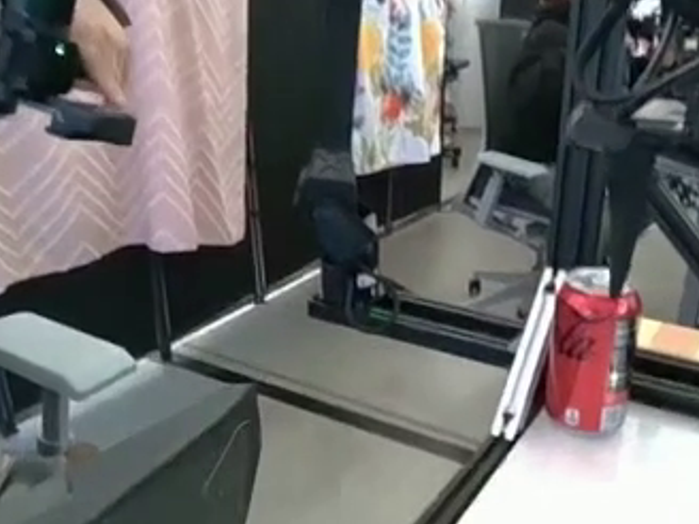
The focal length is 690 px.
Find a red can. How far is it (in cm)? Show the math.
Pixel: (593, 316)
Edge pixels: (581, 429), (603, 268)
Apparent span = √((603 - 581)² + (429 - 268)²) = 162 px
True span ≈ 12.6 cm
Distance from the camera = focal length · true span / apparent span = 690 · 12.6 / 162 = 53.7 cm
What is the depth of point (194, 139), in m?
2.22
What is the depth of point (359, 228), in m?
0.71
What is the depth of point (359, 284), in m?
0.74
